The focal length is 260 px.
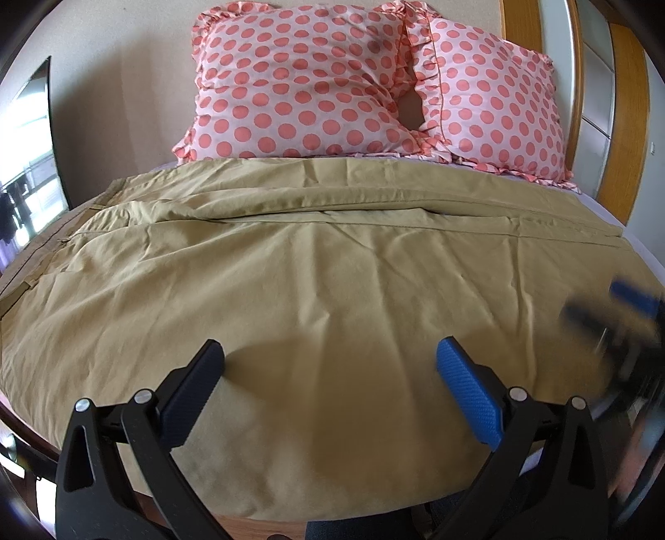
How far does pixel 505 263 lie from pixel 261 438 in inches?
7.90

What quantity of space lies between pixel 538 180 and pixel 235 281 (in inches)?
24.48

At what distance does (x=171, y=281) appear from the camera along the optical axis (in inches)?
5.92

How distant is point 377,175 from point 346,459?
300 millimetres

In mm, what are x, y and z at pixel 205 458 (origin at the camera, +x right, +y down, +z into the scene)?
(-51, 75, 72)

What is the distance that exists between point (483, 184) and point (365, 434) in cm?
34.3

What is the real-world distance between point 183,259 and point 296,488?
16.4cm

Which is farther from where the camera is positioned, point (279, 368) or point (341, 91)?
point (341, 91)

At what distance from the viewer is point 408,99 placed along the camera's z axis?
0.479m

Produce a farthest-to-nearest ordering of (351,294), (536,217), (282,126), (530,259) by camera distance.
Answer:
(282,126) > (536,217) > (530,259) > (351,294)

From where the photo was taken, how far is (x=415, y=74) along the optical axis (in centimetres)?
42.6

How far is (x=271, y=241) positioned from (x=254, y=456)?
0.151 meters

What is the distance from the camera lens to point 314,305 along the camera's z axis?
0.140m

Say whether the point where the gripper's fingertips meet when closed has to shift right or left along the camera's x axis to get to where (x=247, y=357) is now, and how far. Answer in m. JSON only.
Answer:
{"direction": "left", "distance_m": 0.041}

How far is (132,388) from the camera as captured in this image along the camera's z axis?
91 millimetres

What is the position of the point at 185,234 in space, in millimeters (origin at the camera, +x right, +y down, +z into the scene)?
(-128, -32, 194)

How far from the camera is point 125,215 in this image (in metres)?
0.213

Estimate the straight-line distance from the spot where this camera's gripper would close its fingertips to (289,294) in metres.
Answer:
0.037

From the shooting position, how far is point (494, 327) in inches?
4.85

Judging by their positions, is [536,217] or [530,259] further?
[536,217]

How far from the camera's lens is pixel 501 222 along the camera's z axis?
0.710 ft

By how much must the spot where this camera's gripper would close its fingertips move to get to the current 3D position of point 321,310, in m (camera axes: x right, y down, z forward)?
(-0.006, -0.014, 0.007)

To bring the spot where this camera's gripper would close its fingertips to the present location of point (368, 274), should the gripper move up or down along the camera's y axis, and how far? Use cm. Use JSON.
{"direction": "up", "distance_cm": 3.3}

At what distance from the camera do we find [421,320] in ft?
0.431

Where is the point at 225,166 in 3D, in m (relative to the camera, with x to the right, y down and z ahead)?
(-0.159, -0.158, 0.335)

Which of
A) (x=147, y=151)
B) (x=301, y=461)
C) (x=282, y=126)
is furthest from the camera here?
(x=147, y=151)

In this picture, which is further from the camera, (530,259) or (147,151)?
(147,151)
